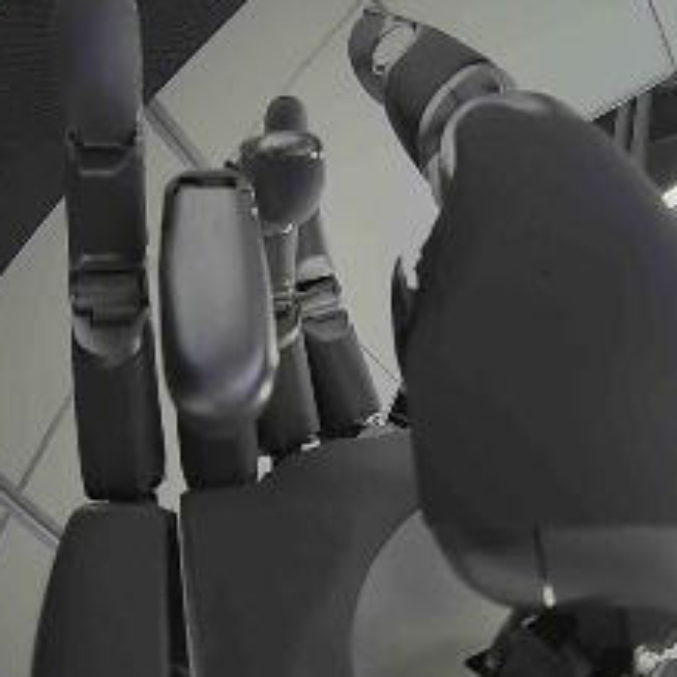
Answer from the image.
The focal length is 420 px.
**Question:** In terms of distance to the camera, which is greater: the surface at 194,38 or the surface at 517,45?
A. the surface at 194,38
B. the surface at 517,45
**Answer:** B.

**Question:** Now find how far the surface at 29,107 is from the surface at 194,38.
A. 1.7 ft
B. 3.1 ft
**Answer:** A.

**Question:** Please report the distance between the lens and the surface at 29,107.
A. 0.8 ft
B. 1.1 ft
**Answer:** B.

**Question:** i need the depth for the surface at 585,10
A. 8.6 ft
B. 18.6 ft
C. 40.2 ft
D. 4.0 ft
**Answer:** D.

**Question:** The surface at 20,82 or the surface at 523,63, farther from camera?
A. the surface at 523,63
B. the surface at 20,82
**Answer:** A.

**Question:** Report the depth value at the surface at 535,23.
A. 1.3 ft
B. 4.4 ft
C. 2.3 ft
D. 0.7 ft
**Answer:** B.

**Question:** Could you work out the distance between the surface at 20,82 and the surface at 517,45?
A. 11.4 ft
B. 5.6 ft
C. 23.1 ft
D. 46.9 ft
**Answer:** B.

